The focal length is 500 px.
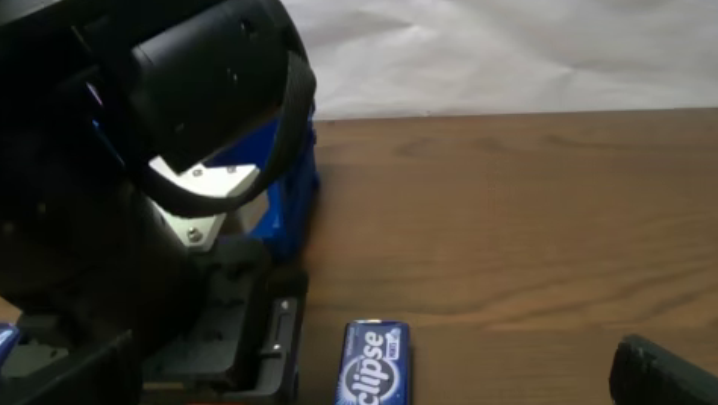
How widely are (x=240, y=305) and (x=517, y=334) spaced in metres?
0.19

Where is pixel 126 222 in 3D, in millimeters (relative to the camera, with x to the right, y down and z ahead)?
(-77, 6, 169)

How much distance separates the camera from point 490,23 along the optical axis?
1.737 feet

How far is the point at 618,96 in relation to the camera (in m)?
0.56

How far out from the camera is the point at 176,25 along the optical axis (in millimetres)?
143

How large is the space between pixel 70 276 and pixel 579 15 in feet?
1.75

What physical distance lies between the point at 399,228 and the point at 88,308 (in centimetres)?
27.8

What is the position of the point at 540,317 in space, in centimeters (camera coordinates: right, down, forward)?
(11.9, 7.6, 32.4)

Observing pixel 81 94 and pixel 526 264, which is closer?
pixel 81 94

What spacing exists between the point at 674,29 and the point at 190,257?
552 millimetres

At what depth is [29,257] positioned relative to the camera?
5.86 inches

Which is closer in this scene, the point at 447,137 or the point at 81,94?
the point at 81,94

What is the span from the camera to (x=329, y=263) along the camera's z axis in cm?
38.8

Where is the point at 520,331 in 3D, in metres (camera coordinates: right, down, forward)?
(0.103, 0.082, 0.316)

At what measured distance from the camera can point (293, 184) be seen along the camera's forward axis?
0.39 meters

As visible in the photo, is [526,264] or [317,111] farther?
[317,111]

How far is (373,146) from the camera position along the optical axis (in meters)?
0.55

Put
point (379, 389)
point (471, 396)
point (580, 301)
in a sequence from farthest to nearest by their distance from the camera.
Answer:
point (580, 301), point (471, 396), point (379, 389)

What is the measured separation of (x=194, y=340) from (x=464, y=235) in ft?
0.84

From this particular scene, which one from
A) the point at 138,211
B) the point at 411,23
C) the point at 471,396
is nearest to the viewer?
the point at 138,211

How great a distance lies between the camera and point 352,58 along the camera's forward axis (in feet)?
1.86

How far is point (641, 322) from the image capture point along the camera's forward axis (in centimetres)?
31.3

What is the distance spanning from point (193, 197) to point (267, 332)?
72 mm
